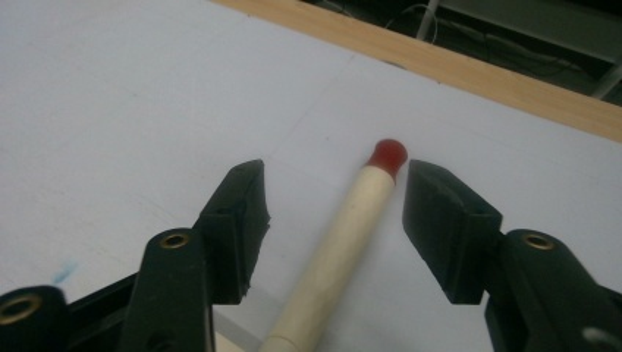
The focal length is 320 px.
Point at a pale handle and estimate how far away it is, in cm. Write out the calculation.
Position in the image: (345, 235)
Endpoints: (322, 242), (357, 261)
Apparent size = sqrt((357 - 322)^2 + (261 - 242)^2) = 40 px
Actual size ≈ 2.0 cm
Depth = focal length * actual size / apparent size = 320 * 2.0 / 40 = 16.0 cm
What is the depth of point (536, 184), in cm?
21.8
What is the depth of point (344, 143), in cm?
22.8
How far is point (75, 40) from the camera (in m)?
0.278
